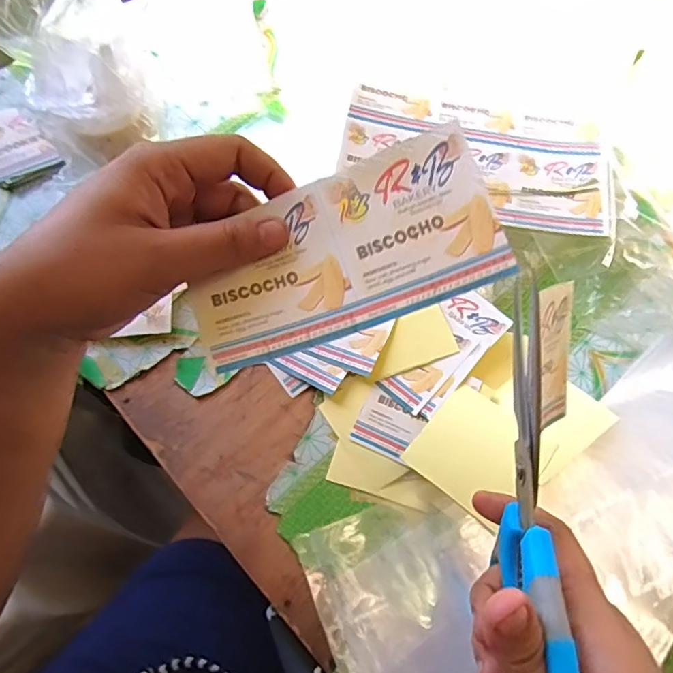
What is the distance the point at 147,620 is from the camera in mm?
386

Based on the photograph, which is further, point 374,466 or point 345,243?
point 374,466

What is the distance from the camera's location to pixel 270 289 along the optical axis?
0.785 feet

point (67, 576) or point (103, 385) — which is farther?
point (67, 576)

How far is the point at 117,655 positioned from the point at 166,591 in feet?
0.16

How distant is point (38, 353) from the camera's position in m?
0.22

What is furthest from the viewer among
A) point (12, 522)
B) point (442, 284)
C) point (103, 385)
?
point (103, 385)

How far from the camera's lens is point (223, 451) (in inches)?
13.97

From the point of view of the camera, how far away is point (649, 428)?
1.127 ft

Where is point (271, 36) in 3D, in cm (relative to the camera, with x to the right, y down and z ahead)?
(-6.4, -29.7, 52.5)

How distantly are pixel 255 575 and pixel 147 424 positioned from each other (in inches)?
4.90

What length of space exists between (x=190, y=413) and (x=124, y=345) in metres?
0.07

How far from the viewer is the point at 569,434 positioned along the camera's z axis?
334mm

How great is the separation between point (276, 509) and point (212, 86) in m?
0.39

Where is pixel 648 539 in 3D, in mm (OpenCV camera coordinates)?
(181, 118, 308)

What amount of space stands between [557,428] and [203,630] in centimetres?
28.5

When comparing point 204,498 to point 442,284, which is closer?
point 442,284

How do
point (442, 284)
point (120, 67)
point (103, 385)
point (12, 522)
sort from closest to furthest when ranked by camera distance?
point (442, 284) < point (12, 522) < point (120, 67) < point (103, 385)

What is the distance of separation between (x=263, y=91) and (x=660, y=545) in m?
0.47

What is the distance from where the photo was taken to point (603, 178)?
407 mm

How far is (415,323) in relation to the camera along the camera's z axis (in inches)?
14.98

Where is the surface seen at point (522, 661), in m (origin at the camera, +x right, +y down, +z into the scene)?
(0.062, 0.109, 0.177)

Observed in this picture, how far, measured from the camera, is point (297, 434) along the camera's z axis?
0.36 metres
